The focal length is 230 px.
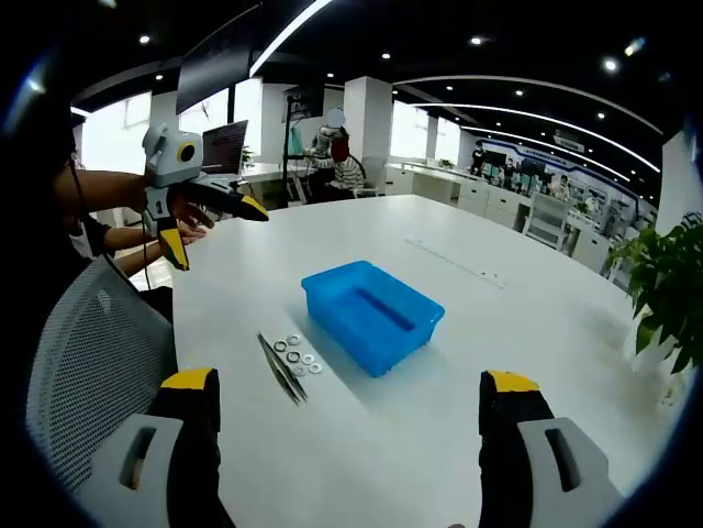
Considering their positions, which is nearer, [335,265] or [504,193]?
[335,265]

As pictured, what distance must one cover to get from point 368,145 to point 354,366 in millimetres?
4483

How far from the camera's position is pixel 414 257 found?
53.4 cm

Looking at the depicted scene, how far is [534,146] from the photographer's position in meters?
4.148

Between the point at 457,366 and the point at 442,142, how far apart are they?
6513 mm

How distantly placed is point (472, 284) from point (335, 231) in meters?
0.393

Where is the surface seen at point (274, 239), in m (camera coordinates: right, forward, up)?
(-0.208, 0.583, 0.078)

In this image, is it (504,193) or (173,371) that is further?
(504,193)

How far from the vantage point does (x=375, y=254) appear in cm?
53.4

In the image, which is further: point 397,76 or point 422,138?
point 422,138

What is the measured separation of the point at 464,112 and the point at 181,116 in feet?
21.058

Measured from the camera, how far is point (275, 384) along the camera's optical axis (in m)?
0.227

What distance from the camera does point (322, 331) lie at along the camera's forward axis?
1.017 feet

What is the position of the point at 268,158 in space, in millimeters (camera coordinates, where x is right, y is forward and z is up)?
(-1587, 3804, 2058)

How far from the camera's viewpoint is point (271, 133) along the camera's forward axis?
3.622 metres

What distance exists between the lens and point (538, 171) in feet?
11.135

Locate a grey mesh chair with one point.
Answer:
(87,363)

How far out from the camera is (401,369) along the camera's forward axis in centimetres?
26.0
